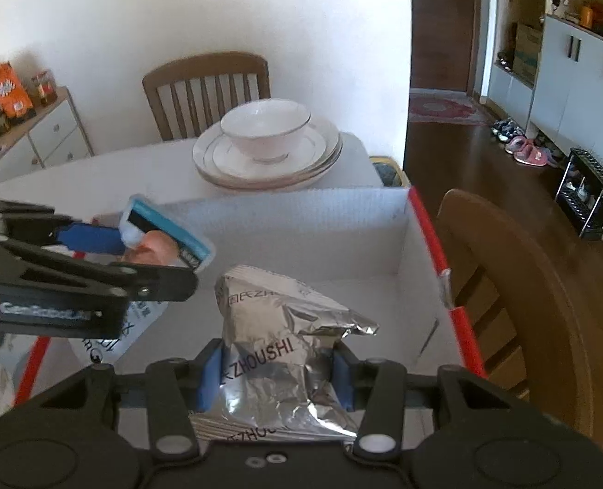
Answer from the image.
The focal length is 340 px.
### distance camera the pouch seen at column 167, row 227
(in centimetres) Roughly is fine. Number only.
19

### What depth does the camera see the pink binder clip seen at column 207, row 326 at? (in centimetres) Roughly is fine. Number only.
can't see any pink binder clip

### The surface at column 458, row 388 — depth? (in centimetres) Roughly is fine. Number only.
8

### checking depth order, the surface at column 208, row 247 or the crinkled silver foil bag nearer the camera?
crinkled silver foil bag

